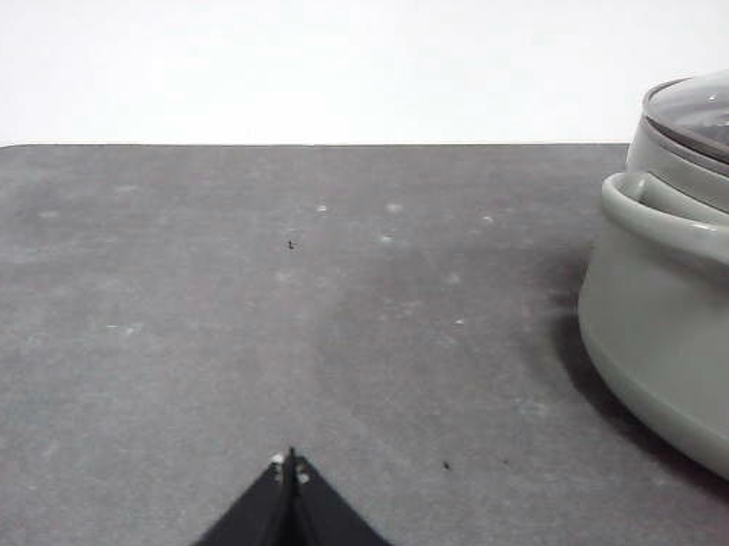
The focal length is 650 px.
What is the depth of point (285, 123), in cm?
70.7
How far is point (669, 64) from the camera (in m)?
0.69
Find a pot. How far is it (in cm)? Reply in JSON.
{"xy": [659, 309], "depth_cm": 27.9}
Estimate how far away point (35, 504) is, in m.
0.28
